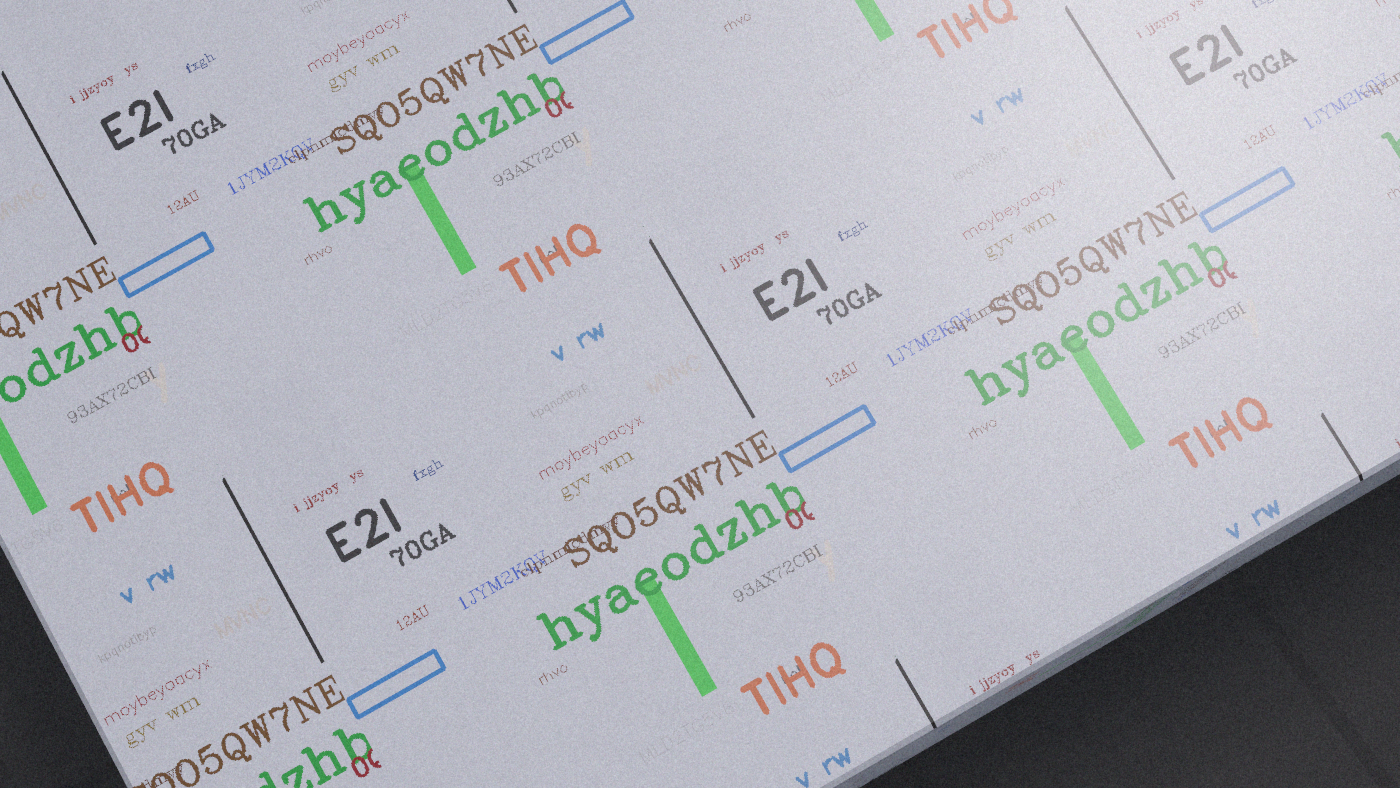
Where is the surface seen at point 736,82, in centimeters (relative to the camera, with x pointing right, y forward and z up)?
(0.5, 37.4, 4.2)

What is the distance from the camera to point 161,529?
0.36m

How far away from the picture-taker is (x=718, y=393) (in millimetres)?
366

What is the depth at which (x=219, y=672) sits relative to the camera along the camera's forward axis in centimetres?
36.1

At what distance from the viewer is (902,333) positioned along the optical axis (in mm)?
367

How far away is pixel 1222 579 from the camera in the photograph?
418 mm

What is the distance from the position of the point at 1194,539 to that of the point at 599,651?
7.9cm

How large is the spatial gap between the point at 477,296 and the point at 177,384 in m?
0.04

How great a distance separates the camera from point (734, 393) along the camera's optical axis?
36.6cm

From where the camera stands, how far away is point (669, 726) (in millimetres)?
358

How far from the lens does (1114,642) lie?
0.42 m

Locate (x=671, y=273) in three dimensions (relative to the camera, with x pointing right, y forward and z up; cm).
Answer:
(-0.4, 36.9, 1.6)

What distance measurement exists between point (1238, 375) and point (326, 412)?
4.74 inches

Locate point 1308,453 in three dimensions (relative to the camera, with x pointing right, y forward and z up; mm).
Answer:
(80, 362, -8)

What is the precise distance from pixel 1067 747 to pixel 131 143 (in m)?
0.16

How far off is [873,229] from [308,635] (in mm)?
92

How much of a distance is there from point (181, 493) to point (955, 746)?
0.12 m

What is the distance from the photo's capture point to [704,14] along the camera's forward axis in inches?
14.81
